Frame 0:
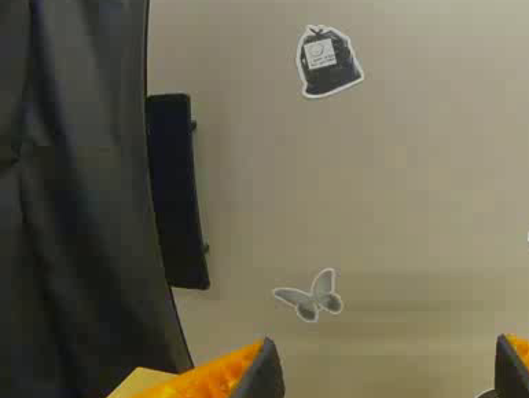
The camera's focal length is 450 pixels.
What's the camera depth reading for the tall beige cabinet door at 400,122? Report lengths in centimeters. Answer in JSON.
{"value_cm": 27.0}
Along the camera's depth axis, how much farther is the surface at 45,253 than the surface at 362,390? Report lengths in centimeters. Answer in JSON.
{"value_cm": 87.7}
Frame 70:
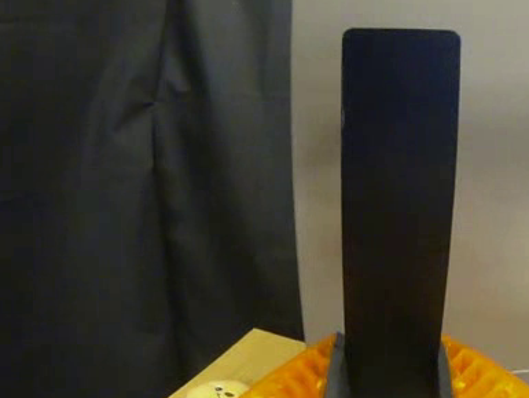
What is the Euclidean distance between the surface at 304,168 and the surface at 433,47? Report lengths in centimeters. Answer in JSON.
{"value_cm": 7.4}
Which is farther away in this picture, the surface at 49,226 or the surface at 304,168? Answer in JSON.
{"value": "surface at 49,226"}
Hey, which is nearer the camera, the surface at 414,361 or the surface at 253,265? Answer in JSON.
{"value": "surface at 414,361"}
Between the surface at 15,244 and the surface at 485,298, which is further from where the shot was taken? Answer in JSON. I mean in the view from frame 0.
{"value": "surface at 15,244"}
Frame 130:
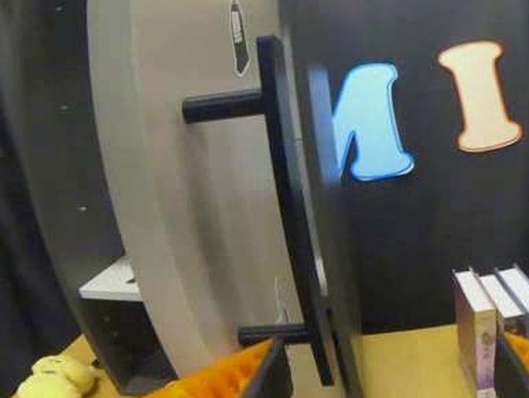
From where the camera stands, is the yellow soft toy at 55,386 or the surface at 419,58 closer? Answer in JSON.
{"value": "yellow soft toy at 55,386"}
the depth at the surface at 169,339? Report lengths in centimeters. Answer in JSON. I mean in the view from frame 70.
{"value_cm": 125.3}
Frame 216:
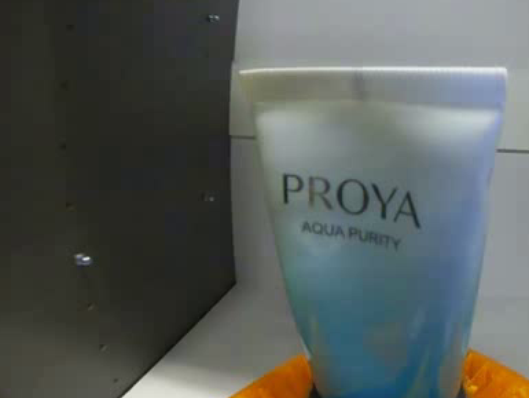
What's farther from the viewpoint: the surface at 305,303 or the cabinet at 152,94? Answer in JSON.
{"value": "cabinet at 152,94"}
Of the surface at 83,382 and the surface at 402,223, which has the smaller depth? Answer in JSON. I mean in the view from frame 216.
{"value": "surface at 402,223"}
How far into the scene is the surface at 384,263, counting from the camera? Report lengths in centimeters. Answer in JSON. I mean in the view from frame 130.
{"value_cm": 105.1}
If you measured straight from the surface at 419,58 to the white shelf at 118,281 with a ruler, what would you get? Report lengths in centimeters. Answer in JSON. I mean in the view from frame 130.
{"value_cm": 84.1}
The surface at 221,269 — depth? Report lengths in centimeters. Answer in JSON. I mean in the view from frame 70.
{"value_cm": 119.4}
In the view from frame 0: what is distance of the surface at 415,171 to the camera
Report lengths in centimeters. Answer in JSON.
{"value_cm": 27.6}
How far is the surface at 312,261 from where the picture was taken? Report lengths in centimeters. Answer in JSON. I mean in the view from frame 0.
{"value_cm": 30.7}
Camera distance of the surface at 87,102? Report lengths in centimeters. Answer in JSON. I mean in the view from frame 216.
{"value_cm": 22.0}
